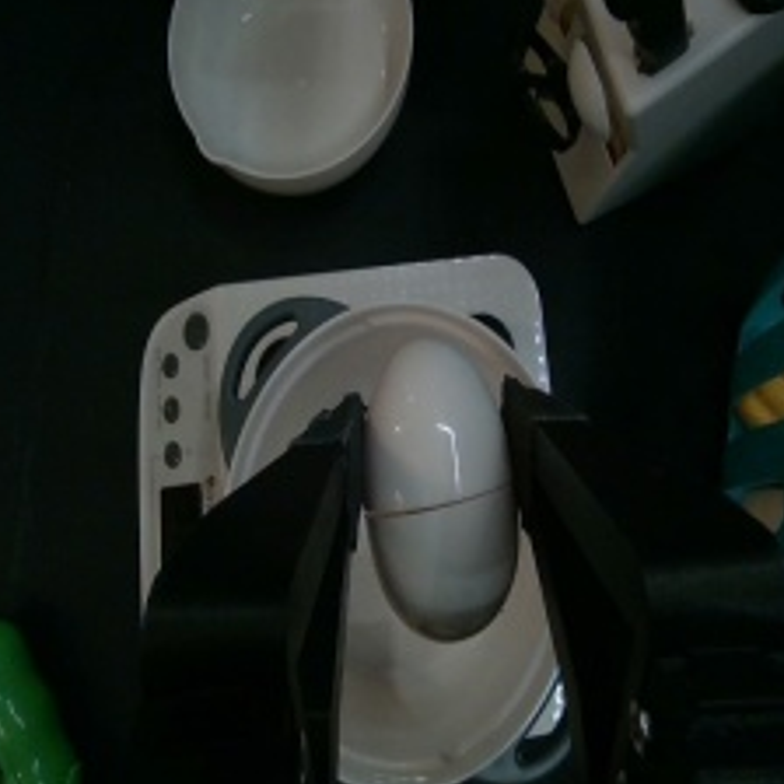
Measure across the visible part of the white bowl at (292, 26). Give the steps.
Actual size ≈ 11.3 cm
Edge pixels: (169, 49), (411, 49)
Size in the image = 411 - 169 = 242 px
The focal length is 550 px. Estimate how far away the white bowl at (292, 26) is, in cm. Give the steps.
Depth = focal length * actual size / size in the image = 550 * 11.3 / 242 = 25.7 cm
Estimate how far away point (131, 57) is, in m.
0.279
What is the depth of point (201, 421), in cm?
23.4
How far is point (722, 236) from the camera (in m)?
0.291
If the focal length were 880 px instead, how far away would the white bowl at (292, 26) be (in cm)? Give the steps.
Depth = focal length * actual size / size in the image = 880 * 11.3 / 242 = 41.1 cm
